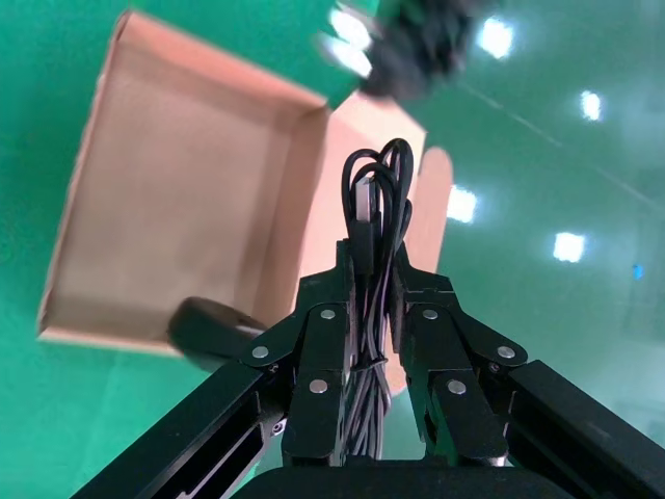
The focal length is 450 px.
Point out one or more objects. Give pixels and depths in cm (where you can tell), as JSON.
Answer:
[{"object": "box", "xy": [181, 208], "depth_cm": 38.6}, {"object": "coiled thin cable", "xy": [378, 202]}, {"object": "mouse", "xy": [212, 332]}]

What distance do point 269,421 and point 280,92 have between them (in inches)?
13.50

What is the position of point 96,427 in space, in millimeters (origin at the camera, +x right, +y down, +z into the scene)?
(-186, 141, 358)

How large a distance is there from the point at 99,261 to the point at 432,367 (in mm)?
330

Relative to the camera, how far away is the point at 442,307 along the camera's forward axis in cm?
11.6

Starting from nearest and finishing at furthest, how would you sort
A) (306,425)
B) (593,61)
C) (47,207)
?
(306,425)
(47,207)
(593,61)

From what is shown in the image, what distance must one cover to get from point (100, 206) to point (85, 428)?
0.17m

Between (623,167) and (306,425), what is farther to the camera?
(623,167)

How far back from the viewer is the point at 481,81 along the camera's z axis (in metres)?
0.58

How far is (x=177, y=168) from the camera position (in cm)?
38.3

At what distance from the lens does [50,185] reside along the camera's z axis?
1.112ft

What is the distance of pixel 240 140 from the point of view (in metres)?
0.41

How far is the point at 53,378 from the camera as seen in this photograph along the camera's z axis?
34.2 cm

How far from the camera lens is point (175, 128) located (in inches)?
15.02

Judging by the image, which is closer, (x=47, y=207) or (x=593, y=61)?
(x=47, y=207)

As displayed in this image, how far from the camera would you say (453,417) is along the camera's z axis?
80mm

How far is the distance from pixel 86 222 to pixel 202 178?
0.317 ft

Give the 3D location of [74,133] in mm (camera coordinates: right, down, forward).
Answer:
(-195, -88, 347)
